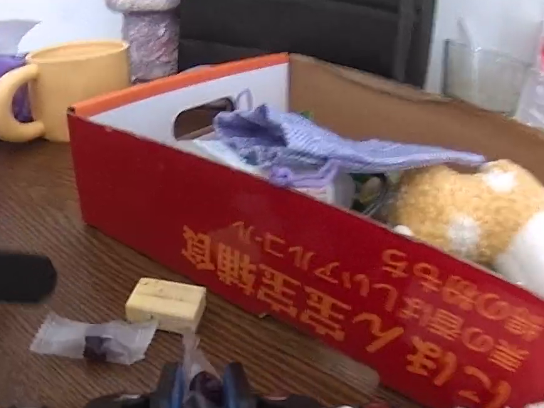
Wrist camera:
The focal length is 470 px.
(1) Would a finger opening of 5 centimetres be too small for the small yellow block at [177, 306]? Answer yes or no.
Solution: no
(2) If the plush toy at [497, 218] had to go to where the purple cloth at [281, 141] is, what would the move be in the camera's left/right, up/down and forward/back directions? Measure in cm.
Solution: left: 11.6 centimetres, then up: 3.1 centimetres, then back: 0.4 centimetres
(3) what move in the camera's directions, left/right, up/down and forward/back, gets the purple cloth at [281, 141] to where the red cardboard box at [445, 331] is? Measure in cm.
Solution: right: 4.8 centimetres, then down: 7.8 centimetres, then back: 5.7 centimetres
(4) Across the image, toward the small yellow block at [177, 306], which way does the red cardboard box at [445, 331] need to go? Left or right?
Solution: left
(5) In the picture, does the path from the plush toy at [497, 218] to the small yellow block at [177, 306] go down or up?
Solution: down
